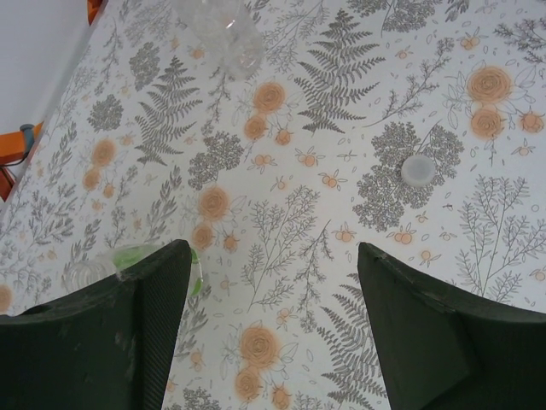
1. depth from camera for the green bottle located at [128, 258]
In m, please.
0.298m
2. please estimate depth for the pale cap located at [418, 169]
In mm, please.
335mm
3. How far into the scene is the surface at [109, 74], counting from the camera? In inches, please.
19.6in
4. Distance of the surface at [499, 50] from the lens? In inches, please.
13.5in
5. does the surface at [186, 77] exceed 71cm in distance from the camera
no
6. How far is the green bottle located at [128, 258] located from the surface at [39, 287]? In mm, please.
274mm
